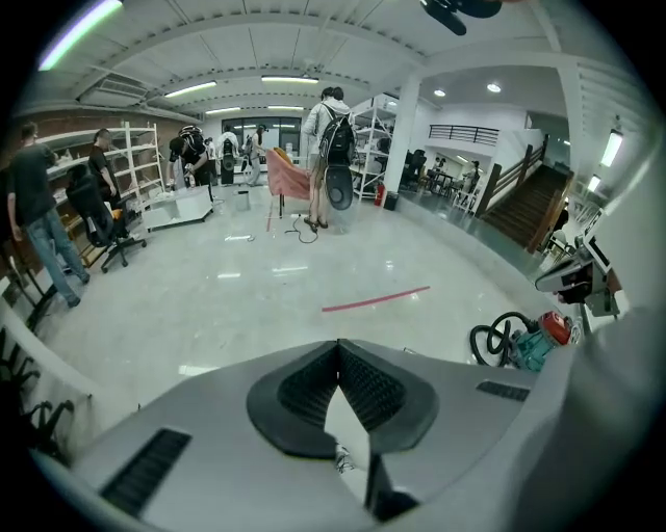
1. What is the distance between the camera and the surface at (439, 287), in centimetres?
120.1
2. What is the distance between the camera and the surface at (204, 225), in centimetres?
165.5
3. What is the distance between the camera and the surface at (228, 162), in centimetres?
334.7
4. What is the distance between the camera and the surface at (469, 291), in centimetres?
119.2
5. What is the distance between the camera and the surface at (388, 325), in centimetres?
87.1
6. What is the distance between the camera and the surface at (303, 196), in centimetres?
189.9
